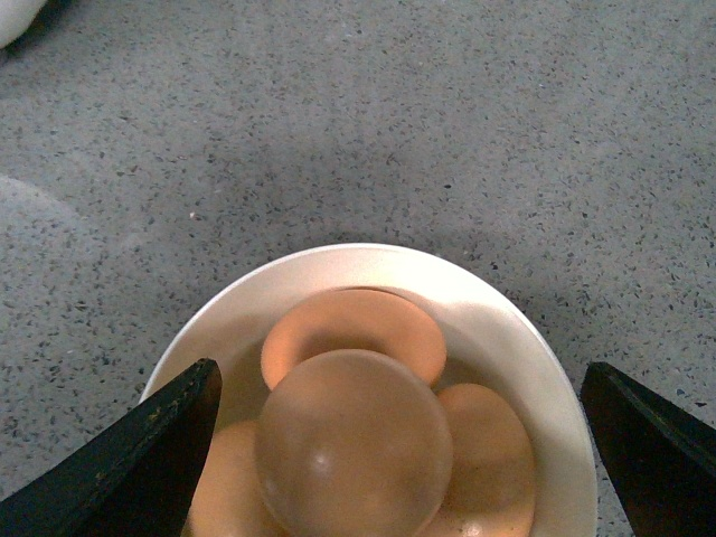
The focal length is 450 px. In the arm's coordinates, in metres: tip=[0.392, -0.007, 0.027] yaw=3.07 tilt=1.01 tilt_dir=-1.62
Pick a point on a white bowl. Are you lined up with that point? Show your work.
White bowl: pixel (498, 351)
Going straight down, the gripper lands at: (393, 374)
Gap right in the picture ≈ 0.031 m
Gap up in the picture ≈ 0.013 m
Picture right, in the arm's axes = (cos(yaw), sin(yaw)) = (cos(3.07), sin(3.07)) = (-0.997, 0.072)
Picture up, in the arm's axes = (-sin(yaw), cos(yaw)) = (-0.072, -0.997)
Move = gap right × picture right + gap up × picture up = 0.031 × (-0.997, 0.072) + 0.013 × (-0.072, -0.997) = (-0.032, -0.011) m
New position = tip + move = (0.392, -0.007) + (-0.032, -0.011) = (0.360, -0.018) m
Distance to move = √((-0.032)² + (-0.011)²) = 0.034 m
Lined up (within 0.02 m)? 0.034 ≥ 0.02, so no
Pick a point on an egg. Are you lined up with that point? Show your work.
Egg: pixel (369, 319)
Going straight down, the gripper lands at: (393, 374)
Gap right in the picture ≈ -0.005 m
Gap up in the picture ≈ 0.020 m
Picture right, in the arm's axes = (cos(yaw), sin(yaw)) = (cos(3.07), sin(3.07)) = (-0.997, 0.072)
Picture up, in the arm's axes = (-sin(yaw), cos(yaw)) = (-0.072, -0.997)
Move = gap right × picture right + gap up × picture up = -0.005 × (-0.997, 0.072) + 0.020 × (-0.072, -0.997) = (0.004, -0.020) m
New position = tip + move = (0.392, -0.007) + (0.004, -0.020) = (0.396, -0.027) m
Distance to move = √(0.004² + (-0.020)²) = 0.02040 m
Lined up (within 0.02 m)? 0.02040 ≥ 0.02, so no
